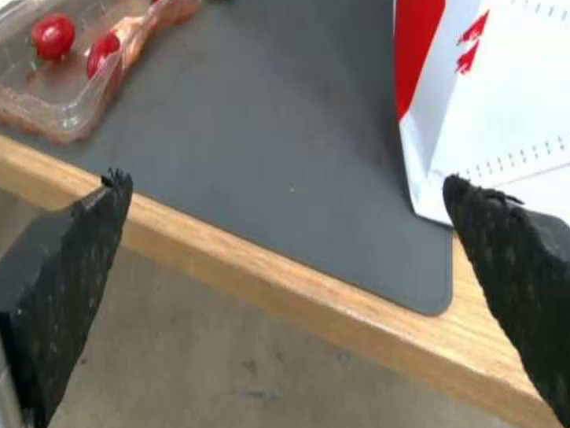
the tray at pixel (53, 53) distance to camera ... 26.8 cm.
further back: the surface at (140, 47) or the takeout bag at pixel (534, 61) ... The surface at (140, 47).
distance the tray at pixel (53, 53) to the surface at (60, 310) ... 24.3 cm.
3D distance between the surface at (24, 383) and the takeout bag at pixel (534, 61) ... 21.0 cm.
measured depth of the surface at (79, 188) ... 22.2 cm.
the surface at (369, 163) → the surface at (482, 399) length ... 12.2 cm.
